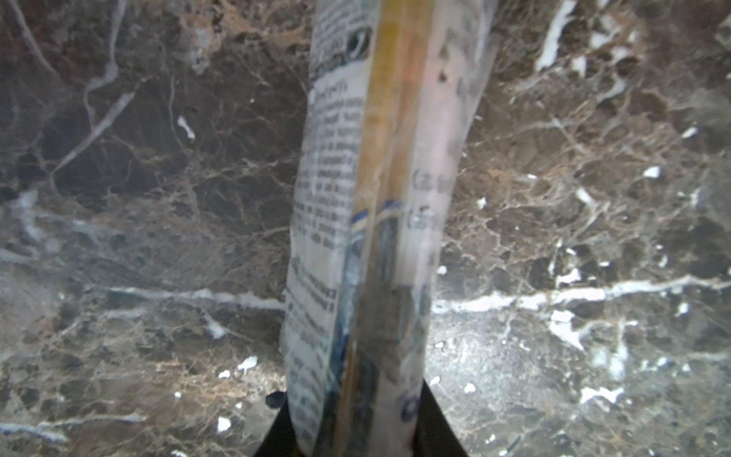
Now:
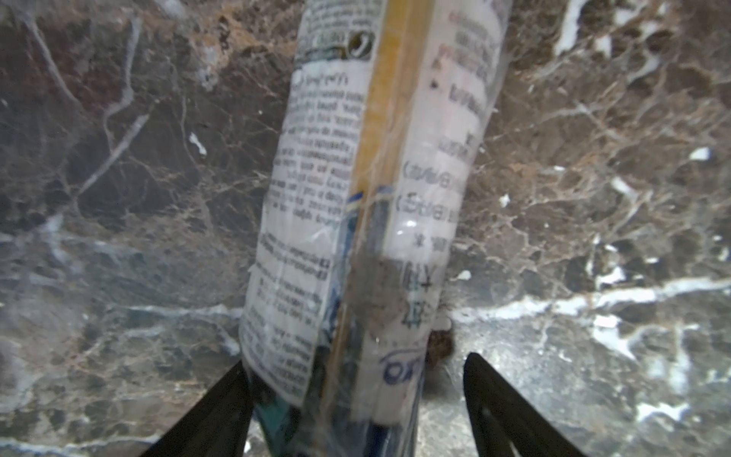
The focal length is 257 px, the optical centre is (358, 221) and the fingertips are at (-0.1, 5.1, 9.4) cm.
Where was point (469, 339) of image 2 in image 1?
[442, 328]
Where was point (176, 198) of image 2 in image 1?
[162, 181]
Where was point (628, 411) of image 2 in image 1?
[574, 394]
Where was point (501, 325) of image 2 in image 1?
[471, 317]
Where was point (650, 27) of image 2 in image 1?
[620, 52]
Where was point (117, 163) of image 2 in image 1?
[98, 141]
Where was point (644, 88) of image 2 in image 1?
[611, 109]
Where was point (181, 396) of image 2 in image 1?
[161, 376]
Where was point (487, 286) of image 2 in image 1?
[460, 281]
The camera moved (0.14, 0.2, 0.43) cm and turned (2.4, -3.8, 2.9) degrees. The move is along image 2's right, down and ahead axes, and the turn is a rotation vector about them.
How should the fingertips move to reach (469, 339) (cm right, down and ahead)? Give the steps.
In image 1: (442, 328)
Lens distortion: small
Without the rotation = (442, 328) rotated by (-2.4, 3.8, -2.9) degrees = (469, 339)
Disparity in x = 469 - 469 = 0 px, too small to triangulate
Estimated depth ≈ 10.4 cm
Right of the camera ≈ 4.5 cm
Down from the camera ≈ 4.5 cm
From the fingertips = (right, down, depth) - fingertips = (4.5, 4.5, 10.4) - (-0.1, 5.1, 9.4) = (4.6, -0.6, 1.0) cm
If I closed now, would that point be between the fingertips? maybe
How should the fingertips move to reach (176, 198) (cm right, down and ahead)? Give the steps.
In image 1: (162, 181)
Lens distortion: small
Without the rotation = (162, 181) rotated by (-2.4, 3.8, -2.9) degrees = (187, 203)
Disparity in x = 187 - 176 = 11 px
Pixels from centre = 187 - 358 = -171 px
Depth = (focal length × move right - pixels from centre × move ahead) / disparity = (257 × 0.14 - (-171) × 0.43) / 11 = (35.98 - (-73.53)) / 11 = 109.51 / 11 = 10.0 cm
Right of the camera = (x - centre x) × depth / focal length = (176 - 358) × 10.0 / 257 = -7.1 cm
Down from the camera = (y - centre y) × depth / focal length = (198 - 221) × 10.0 / 257 = -0.9 cm
From the fingertips = (right, down, depth) - fingertips = (-7.1, -0.9, 10.0) - (-0.1, 5.1, 9.4) = (-7.0, -6.0, 0.6) cm
If I closed now, would that point be between the fingertips? no
